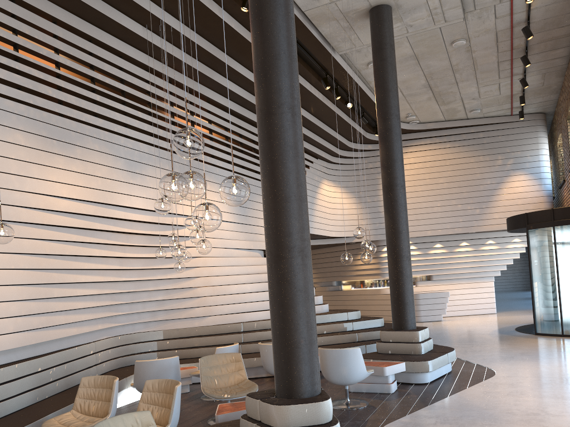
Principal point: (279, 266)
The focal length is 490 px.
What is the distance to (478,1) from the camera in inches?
328

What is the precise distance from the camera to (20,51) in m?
8.24

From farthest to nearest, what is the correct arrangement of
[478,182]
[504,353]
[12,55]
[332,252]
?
[332,252], [478,182], [504,353], [12,55]

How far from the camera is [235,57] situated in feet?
29.5

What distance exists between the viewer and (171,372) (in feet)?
20.6

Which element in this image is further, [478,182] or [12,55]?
[478,182]

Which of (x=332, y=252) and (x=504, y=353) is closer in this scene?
(x=504, y=353)

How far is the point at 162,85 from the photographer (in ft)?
27.3

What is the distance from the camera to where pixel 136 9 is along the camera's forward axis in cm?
690

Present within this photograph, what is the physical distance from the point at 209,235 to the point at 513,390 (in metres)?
5.59

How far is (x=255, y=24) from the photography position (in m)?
4.00

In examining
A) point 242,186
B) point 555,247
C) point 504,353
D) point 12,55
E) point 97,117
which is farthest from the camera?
point 555,247

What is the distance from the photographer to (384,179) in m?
7.99

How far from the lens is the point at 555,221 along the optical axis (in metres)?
10.6

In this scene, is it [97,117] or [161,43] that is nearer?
[97,117]

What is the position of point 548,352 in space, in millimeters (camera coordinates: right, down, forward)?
(4873, 1556, 8901)

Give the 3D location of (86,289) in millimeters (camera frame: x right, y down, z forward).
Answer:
(-2713, 329, 6888)

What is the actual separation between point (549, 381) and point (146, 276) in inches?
246

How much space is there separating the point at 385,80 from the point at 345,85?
3396 mm

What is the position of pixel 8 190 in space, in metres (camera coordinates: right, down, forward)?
(-3.05, -0.86, 5.52)

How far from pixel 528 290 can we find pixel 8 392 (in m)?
29.5

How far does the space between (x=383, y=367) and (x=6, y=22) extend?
633 centimetres

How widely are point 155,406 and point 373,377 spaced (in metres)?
3.26
